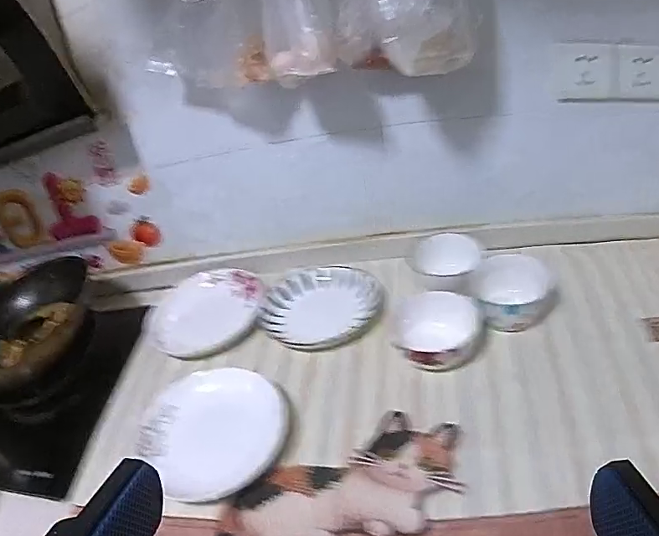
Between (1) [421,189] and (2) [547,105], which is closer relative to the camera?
(2) [547,105]

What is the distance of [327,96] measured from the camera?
28.12 inches

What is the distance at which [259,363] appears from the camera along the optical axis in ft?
2.356

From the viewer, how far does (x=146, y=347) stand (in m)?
0.808

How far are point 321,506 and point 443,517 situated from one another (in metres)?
0.132

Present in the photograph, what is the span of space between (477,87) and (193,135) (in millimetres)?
428

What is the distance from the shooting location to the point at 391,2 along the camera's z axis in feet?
1.634

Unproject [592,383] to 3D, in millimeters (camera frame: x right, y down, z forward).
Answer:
(317, 137, 560)

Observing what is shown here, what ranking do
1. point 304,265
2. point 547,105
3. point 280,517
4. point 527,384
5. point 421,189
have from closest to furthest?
point 280,517 → point 527,384 → point 547,105 → point 421,189 → point 304,265

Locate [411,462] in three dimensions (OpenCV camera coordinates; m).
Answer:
(0.088, 0.213, 0.536)

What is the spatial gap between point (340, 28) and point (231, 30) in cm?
13.4

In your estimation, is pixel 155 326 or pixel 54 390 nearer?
pixel 54 390

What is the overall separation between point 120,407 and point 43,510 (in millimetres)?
197

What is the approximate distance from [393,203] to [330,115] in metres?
0.175

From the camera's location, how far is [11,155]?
2.369ft

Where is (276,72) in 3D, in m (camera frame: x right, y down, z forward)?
(-0.067, -0.239, 0.601)

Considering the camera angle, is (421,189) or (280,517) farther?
(421,189)

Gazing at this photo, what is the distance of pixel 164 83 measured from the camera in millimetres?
719

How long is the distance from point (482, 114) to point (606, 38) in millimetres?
217

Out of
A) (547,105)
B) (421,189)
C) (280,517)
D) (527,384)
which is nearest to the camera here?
(280,517)

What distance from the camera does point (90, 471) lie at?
0.615 m

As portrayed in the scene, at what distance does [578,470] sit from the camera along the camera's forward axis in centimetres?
47.4

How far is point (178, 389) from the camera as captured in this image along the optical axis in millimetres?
704
